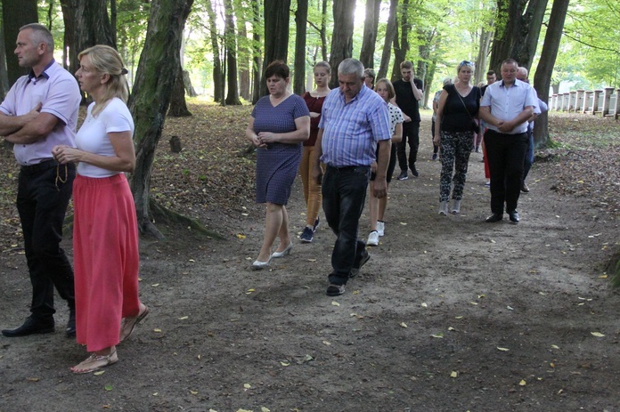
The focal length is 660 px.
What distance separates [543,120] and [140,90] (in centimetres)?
1270

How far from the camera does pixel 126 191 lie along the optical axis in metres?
4.43

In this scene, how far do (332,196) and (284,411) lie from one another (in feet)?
9.41

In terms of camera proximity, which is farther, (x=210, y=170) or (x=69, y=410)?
(x=210, y=170)

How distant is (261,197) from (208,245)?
147 centimetres

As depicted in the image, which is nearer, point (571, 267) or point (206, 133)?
point (571, 267)

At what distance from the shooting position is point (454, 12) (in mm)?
39436

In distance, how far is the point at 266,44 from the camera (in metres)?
15.0

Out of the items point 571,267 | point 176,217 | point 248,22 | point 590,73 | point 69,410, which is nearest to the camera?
point 69,410

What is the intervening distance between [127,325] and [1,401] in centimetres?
111

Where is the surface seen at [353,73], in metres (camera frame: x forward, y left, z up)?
(6.13, -0.40, 1.23)

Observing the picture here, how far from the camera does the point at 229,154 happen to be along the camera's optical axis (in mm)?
14501

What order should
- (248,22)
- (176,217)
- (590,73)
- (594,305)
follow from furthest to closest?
(590,73) → (248,22) → (176,217) → (594,305)

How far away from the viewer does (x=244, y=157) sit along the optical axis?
558 inches

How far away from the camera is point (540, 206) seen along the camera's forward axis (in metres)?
10.9

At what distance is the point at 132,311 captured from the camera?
4795mm

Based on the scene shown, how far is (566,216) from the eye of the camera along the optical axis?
10051 millimetres

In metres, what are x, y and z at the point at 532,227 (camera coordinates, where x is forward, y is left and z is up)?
(9.30, -3.13, -0.30)

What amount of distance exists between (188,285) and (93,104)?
266 centimetres

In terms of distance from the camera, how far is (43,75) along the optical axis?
15.3ft

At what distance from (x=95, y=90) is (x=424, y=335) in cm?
305

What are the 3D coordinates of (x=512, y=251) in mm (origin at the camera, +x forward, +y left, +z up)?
(7916, -2428, -545)

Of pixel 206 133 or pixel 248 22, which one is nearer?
pixel 206 133
